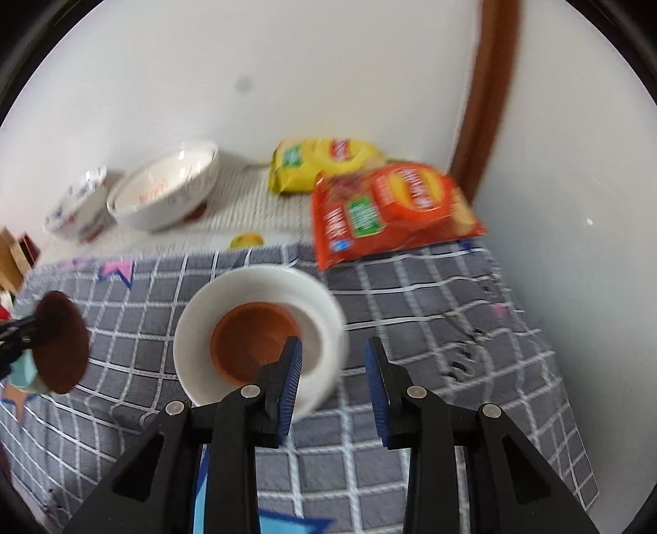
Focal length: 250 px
Work out which of the point at <239, 323> and the point at <163, 159> is closer to the camera.
The point at <239, 323>
Guess how far the point at <324, 424> is from the lens. (in mm)
160 millimeters
Camera distance of the point at <299, 487>, in mm?
139 millimeters
